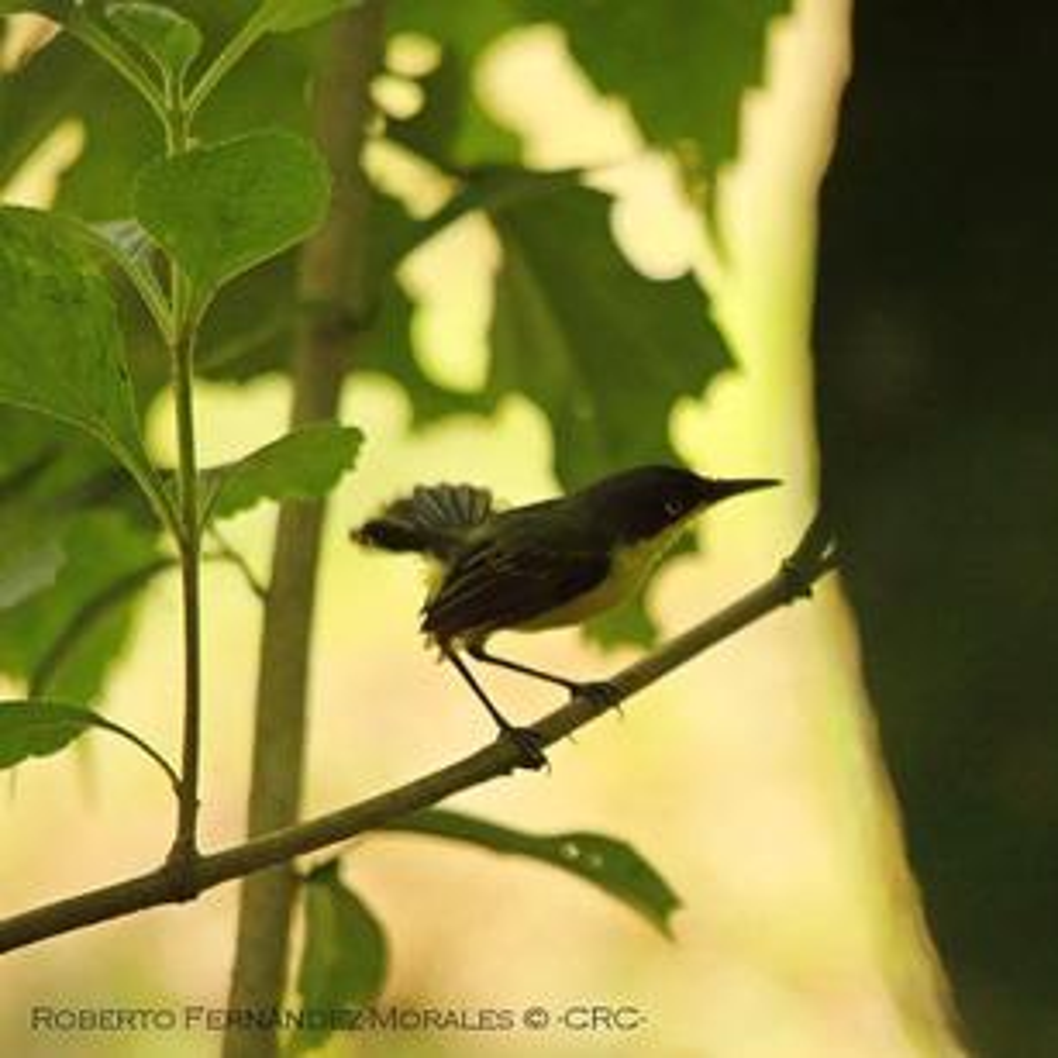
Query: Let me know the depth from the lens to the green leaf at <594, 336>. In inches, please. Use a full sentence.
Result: In this image, the depth of the green leaf at <594, 336> is roughly 45 inches.
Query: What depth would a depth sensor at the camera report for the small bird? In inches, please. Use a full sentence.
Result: The camera's distance to the small bird comes out to 36 inches.
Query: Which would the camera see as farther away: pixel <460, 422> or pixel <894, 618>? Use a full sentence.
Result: Checking pixel <460, 422> against pixel <894, 618>, the farther from the camera turns out to be pixel <460, 422>.
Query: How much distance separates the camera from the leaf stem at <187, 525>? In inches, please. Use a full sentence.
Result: From the look of it, the leaf stem at <187, 525> is 32 inches from the camera.
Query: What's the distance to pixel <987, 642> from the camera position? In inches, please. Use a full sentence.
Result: The camera is separated from pixel <987, 642> by 33 inches.
